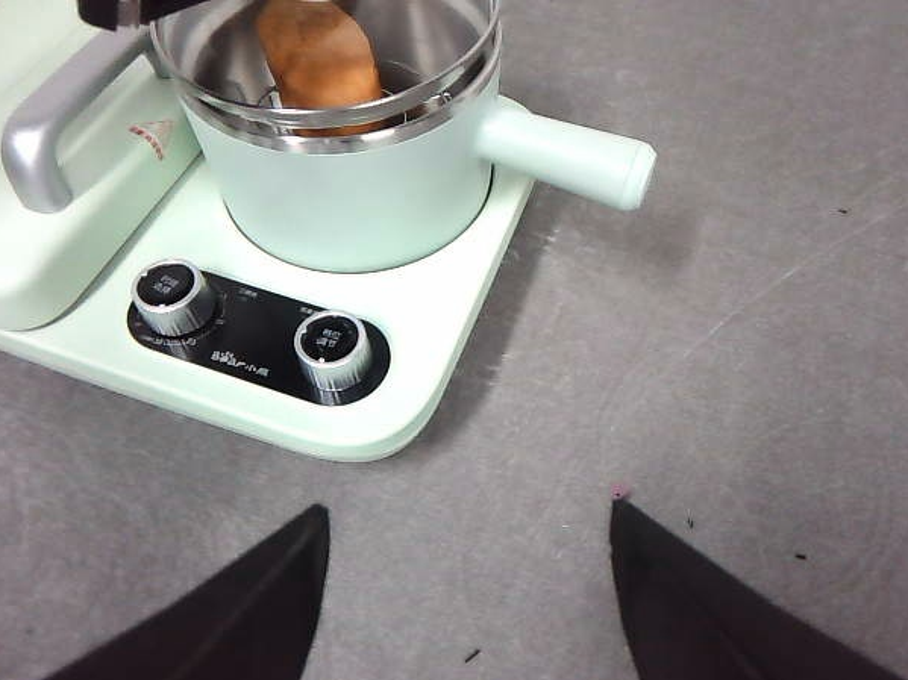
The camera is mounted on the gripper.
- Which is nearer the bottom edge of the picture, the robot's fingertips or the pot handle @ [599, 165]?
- The robot's fingertips.
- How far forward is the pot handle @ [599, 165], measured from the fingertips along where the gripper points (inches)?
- ~8.6 in.
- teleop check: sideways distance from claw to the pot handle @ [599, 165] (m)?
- Right: 0.060 m.
